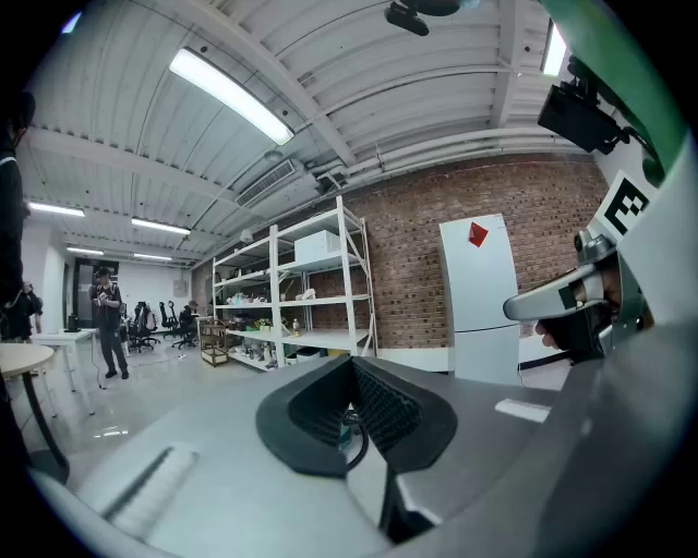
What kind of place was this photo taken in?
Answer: A large indoor workshop or lab
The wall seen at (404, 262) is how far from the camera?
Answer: Roughly 1.85 metres.
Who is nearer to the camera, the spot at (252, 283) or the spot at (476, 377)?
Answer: The spot at (476, 377).
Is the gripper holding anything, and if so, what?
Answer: It doesn't appear to be holding any clear object; a dark cable-like loop is visible between its black fingers.
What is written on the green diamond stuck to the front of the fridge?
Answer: The diamond is red, not green.
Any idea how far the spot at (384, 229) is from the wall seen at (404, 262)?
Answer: Roughly 0.48 metres.
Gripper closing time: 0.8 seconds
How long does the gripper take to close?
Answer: The gripper takes 0.8 seconds to close.
